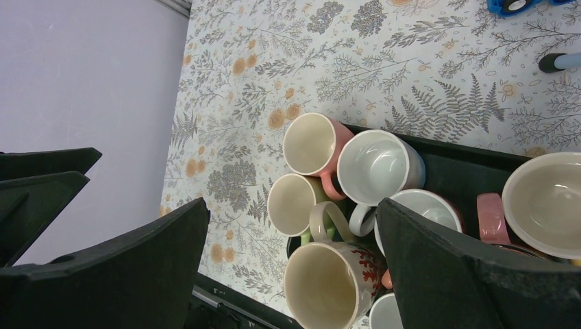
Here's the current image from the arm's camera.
The axial distance from the jaws to the pink-handled mug at 317,136 is 22.9 cm.
Relative to the gripper, the beige mug at 334,272 is on the right.
Along the tool axis, the tray at 468,171 sits beyond the tool tip by 14.2 cm.
The separation between the fingertips and the handle at 360,226 measures 22.0 cm.
In the left-right direction, the pink-handled mug at 317,136 is displaced from the claw by 3.6 cm to the right.
The gap between the jaw tips and the white mug at 380,167 is about 29.1 cm.
